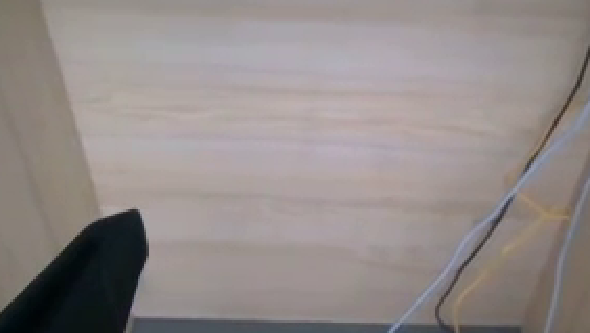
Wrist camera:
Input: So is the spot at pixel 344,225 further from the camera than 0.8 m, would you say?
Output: yep
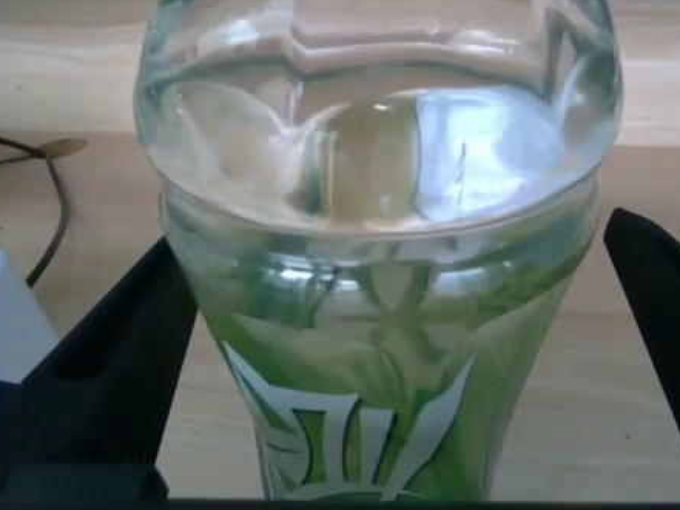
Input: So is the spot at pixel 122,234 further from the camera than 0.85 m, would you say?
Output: nope
